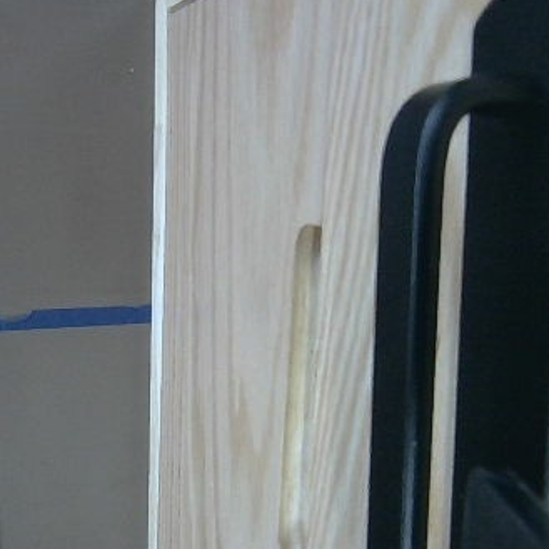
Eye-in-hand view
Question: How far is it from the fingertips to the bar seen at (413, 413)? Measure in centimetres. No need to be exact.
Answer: 4 centimetres

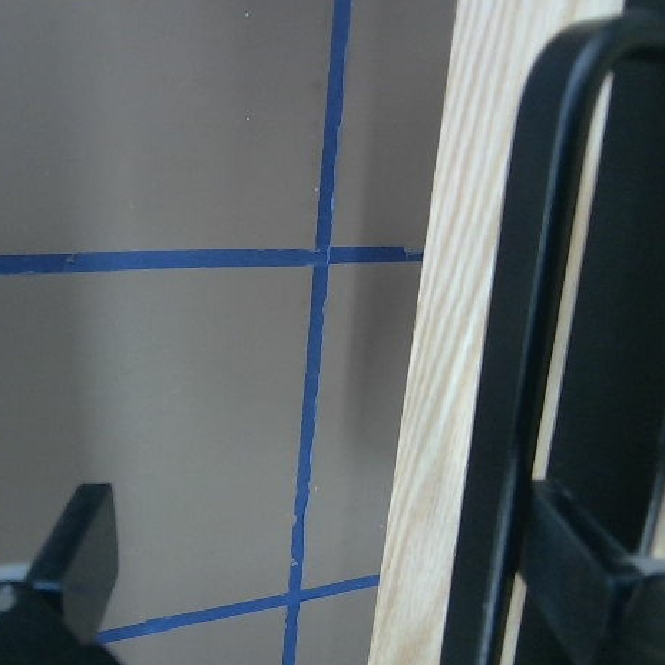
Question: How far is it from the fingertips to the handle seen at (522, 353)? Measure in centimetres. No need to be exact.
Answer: 6 centimetres

